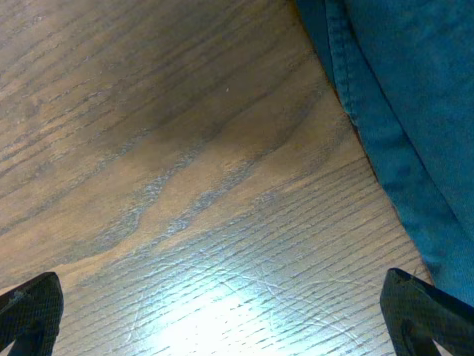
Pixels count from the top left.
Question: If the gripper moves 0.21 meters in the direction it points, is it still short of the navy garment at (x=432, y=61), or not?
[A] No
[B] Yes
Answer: [A] No

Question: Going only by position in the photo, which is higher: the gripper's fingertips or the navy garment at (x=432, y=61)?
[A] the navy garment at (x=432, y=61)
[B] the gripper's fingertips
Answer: [A] the navy garment at (x=432, y=61)

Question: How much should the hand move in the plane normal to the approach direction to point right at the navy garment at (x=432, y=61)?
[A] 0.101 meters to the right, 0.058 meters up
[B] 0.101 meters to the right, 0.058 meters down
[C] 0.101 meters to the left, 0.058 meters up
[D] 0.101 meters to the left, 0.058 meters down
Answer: [A] 0.101 meters to the right, 0.058 meters up

